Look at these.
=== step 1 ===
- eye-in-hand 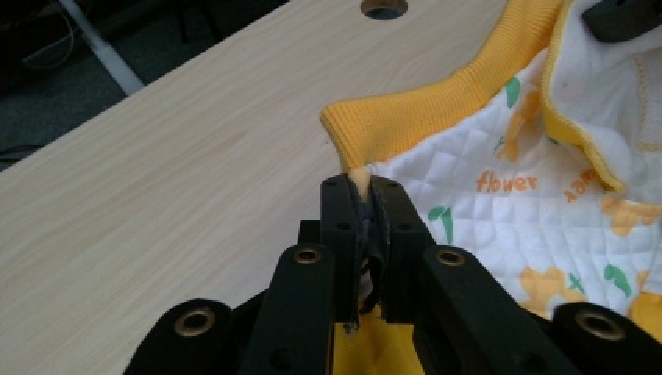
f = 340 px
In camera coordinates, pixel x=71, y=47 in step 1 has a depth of 1.446 m.
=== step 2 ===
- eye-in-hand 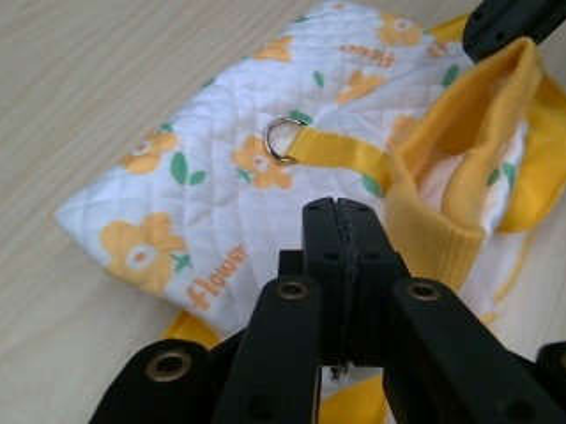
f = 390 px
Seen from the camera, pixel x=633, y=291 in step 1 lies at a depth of 0.126 m.
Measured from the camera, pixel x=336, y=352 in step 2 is 0.081 m away.
